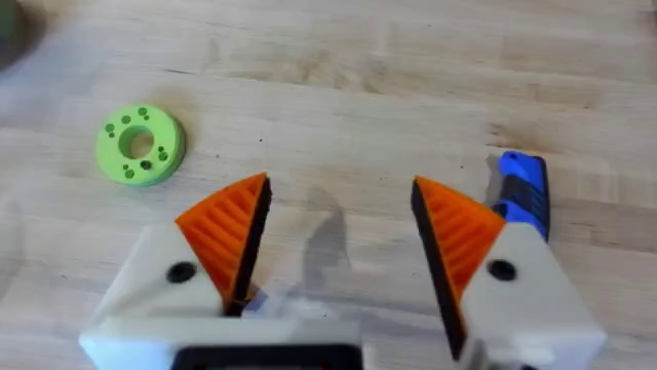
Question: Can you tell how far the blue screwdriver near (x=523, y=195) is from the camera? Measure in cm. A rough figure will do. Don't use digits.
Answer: thirty-seven centimetres

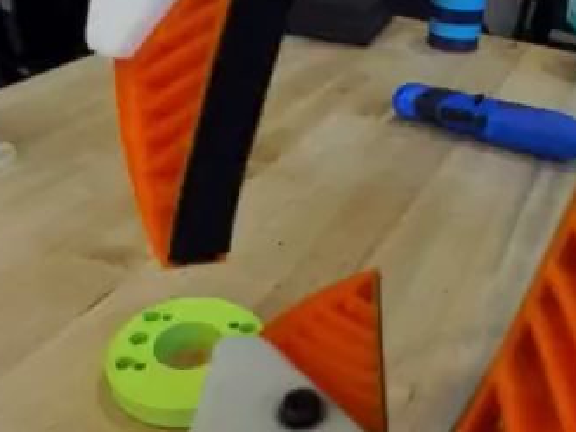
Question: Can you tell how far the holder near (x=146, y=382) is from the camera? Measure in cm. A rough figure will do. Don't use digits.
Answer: thirty-five centimetres

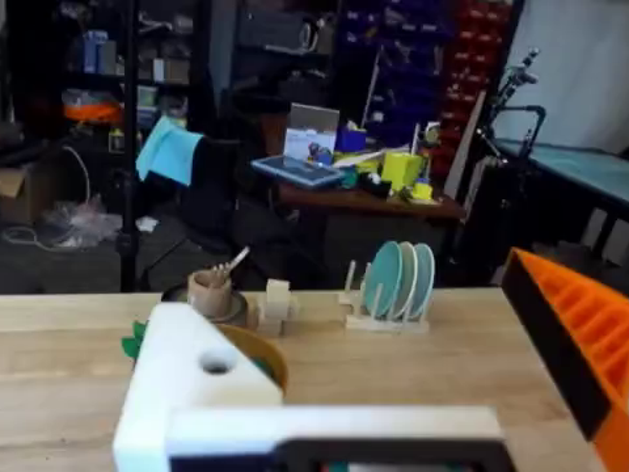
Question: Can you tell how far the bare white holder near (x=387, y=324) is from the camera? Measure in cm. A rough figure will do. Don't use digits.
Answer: seventy-two centimetres

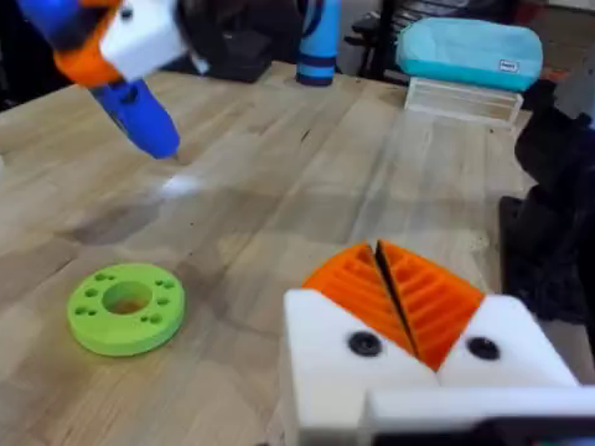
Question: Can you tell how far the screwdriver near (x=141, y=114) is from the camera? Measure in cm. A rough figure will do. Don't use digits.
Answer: thirty-five centimetres

